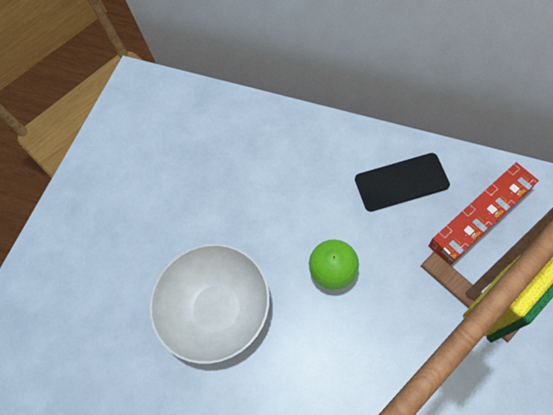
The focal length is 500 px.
<question>Work out how far the bowl at (209, 303) is from the camera's viewpoint. No need to be exact.</question>
<answer>76 cm</answer>
<question>How far back from pixel (546, 282) is the phone at (401, 182) along the optical axis? No need to be exact.</question>
<answer>46 cm</answer>
<question>Estimate the camera's range to the box at (482, 213). No need to be exact.</question>
<answer>74 cm</answer>
<question>By how much does the camera's distance to pixel (110, 63) exceed its distance to pixel (233, 403)? No need to be exact.</question>
<answer>89 cm</answer>
<question>Which one is closer up, pixel (220, 58) or pixel (511, 187)?</question>
<answer>pixel (511, 187)</answer>
<question>How far back from the lens is pixel (415, 400)? No need to be exact.</question>
<answer>27 cm</answer>
